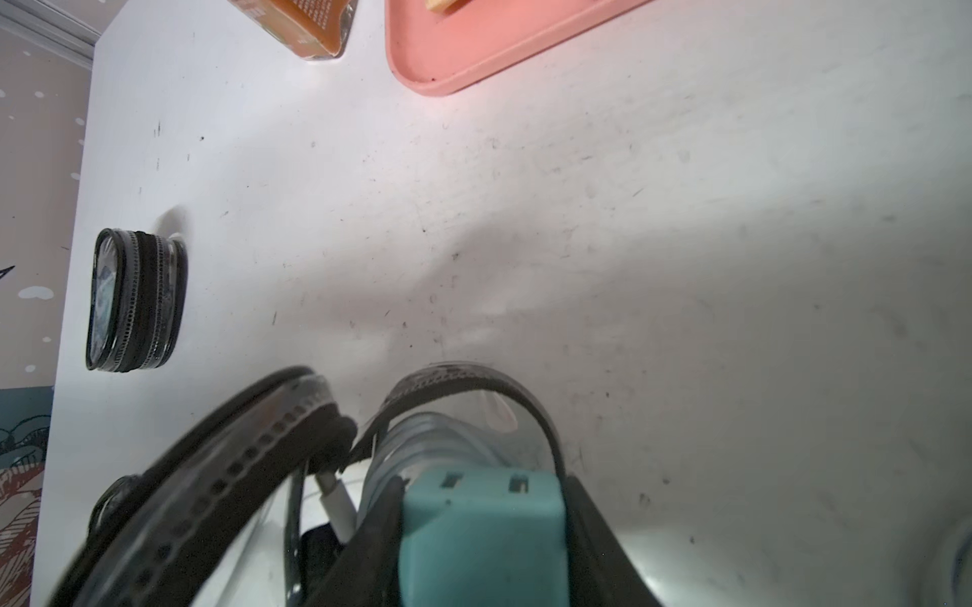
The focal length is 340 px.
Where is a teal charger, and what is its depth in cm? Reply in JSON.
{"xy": [484, 519], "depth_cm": 7.9}
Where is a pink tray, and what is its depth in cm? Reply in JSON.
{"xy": [450, 49], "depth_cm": 16.6}
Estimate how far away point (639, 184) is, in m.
0.123
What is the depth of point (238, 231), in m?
0.247
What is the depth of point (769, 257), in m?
0.103
